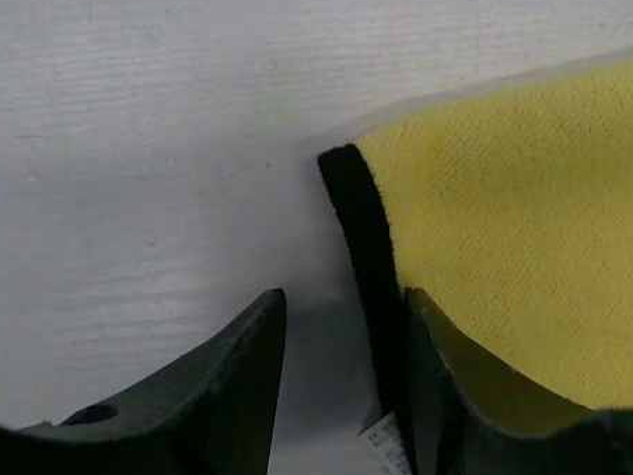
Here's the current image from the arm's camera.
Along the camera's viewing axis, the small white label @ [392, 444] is 0.16 meters out.
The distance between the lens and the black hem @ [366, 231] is 0.15 meters.
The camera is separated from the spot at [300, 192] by 0.15 meters.
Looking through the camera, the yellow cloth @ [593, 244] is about 0.16 meters away.
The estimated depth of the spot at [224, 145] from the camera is 0.15 meters.
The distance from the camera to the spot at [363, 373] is 0.16 meters.
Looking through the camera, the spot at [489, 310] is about 0.16 meters away.
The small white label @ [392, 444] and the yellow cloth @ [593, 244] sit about 0.08 meters from each other.
